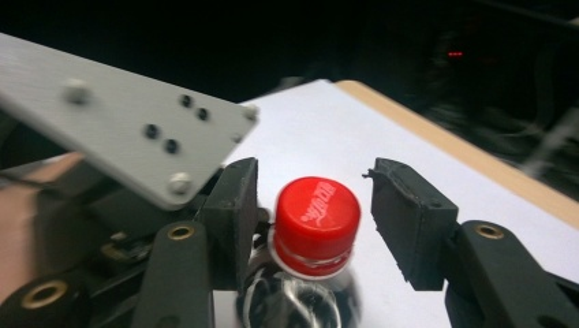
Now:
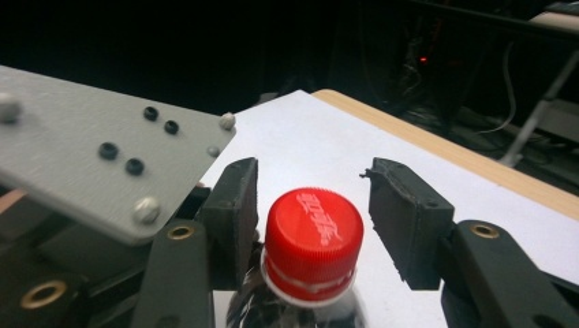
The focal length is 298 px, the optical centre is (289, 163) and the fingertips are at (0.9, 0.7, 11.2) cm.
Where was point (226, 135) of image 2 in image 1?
[248, 124]
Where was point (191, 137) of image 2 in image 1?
[219, 123]
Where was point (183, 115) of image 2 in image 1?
[213, 103]
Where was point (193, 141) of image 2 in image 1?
[220, 127]
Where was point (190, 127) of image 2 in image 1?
[218, 115]
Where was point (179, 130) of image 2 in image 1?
[209, 117]
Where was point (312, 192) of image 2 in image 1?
[319, 180]
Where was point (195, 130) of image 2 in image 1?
[223, 118]
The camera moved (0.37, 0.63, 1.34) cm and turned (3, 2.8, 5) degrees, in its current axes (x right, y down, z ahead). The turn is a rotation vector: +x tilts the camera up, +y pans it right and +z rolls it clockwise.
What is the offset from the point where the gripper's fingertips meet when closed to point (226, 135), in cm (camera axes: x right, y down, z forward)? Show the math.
In image 1: (248, 124)
Lens distortion: small
Corrected for the turn = (248, 124) rotated by (-3, -2.8, -5) degrees = (231, 144)
Parallax in y = 144 - 135 = 9 px, too small to triangulate
Depth by eye: about 11.0 cm
Right of the camera = (x - centre x) * depth / focal length = (226 - 289) * 11.0 / 298 = -2.3 cm
Down from the camera = (y - centre y) * depth / focal length = (135 - 163) * 11.0 / 298 = -1.0 cm
Offset = (right, down, depth) - fingertips = (-2.3, -1.0, 11.0) - (0.9, 0.7, 11.2) = (-3.2, -1.7, -0.2) cm
Is that point where the fingertips would close? maybe
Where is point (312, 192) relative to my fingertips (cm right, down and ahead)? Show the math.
In image 1: (319, 180)
Lens distortion: small
Corrected for the turn = (319, 180) rotated by (-3, -2.8, -5) degrees = (307, 194)
Parallax in x = 307 - 312 = -5 px, too small to triangulate
Depth by eye: about 8.9 cm
Right of the camera = (x - centre x) * depth / focal length = (312 - 289) * 8.9 / 298 = 0.7 cm
Down from the camera = (y - centre y) * depth / focal length = (192 - 163) * 8.9 / 298 = 0.9 cm
Offset = (right, down, depth) - fingertips = (0.7, 0.9, 8.9) - (0.9, 0.7, 11.2) = (-0.2, 0.2, -2.3) cm
Is that point where the fingertips would close? yes
